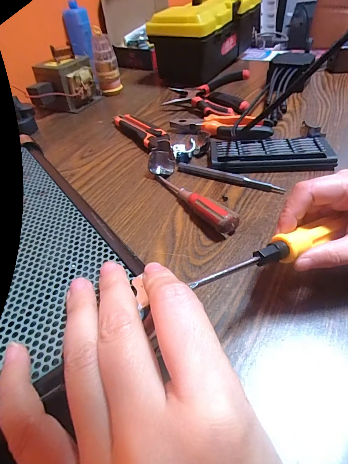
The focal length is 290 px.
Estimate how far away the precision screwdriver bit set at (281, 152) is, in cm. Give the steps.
Opposite edges: (208, 160), (336, 155)
Physical size parallel to the image plane ~ 17.7 cm
Size in the image = sqrt((336 - 208)**2 + (160 - 155)**2) = 128 px
Depth = focal length * physical size / size in the image = 290 * 17.7 / 128 = 40.1 cm
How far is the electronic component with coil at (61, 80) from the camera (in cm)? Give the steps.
Opposite edges: (21, 91), (99, 91)
Physical size parallel to the image plane ~ 15.4 cm
Size in the image = 99 - 21 = 78 px
Depth = focal length * physical size / size in the image = 290 * 15.4 / 78 = 57.3 cm
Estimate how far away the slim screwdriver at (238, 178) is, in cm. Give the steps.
Opposite edges: (177, 166), (285, 191)
Physical size parallel to the image plane ~ 13.9 cm
Size in the image = sqrt((285 - 177)**2 + (191 - 166)**2) = 111 px
Depth = focal length * physical size / size in the image = 290 * 13.9 / 111 = 36.3 cm
